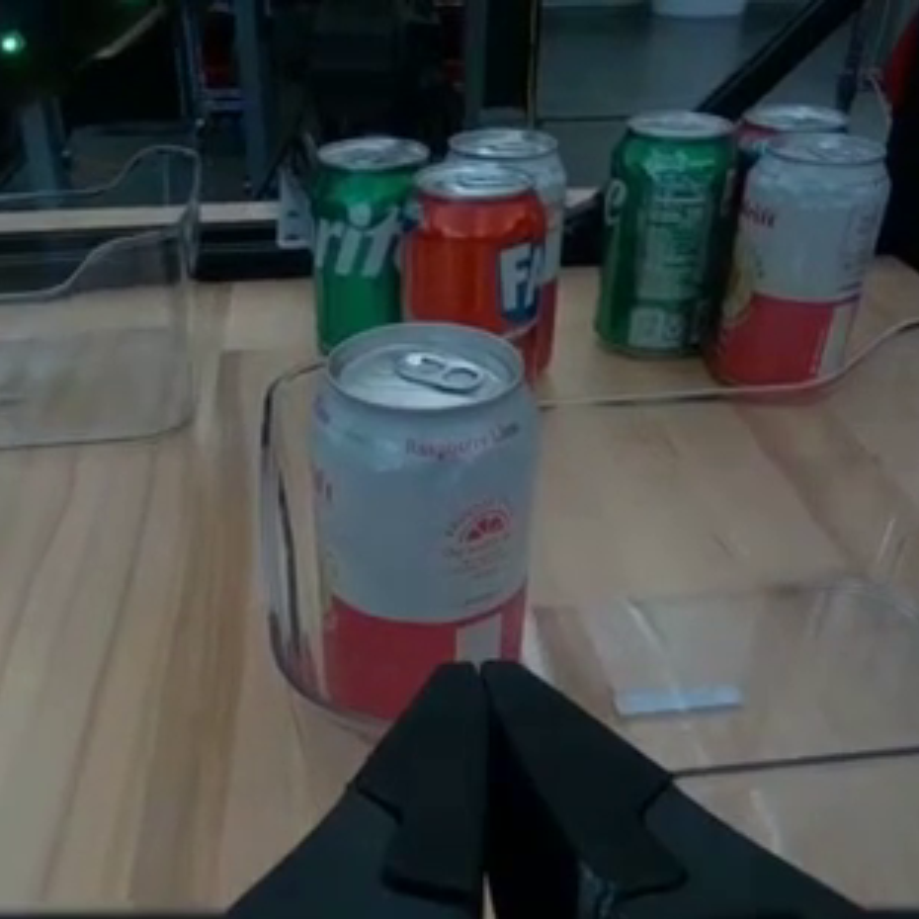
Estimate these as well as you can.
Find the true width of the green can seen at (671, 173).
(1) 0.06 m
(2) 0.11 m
(1)
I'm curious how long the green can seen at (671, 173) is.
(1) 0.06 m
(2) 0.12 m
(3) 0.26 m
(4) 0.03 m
(2)
